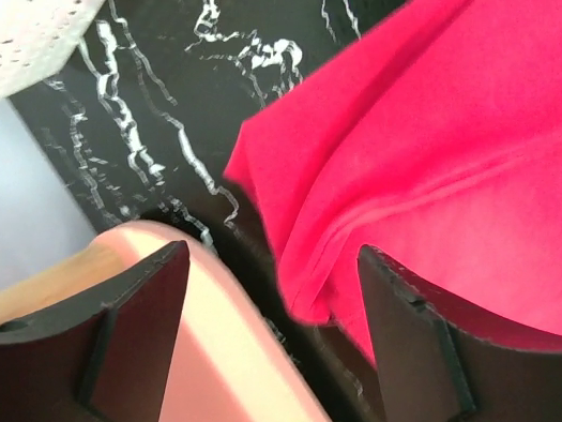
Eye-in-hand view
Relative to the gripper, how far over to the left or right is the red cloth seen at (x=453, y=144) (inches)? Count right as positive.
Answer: 3.2
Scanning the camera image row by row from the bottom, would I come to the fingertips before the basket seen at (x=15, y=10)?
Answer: yes
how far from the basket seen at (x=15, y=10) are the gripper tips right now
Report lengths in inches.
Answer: 6.3
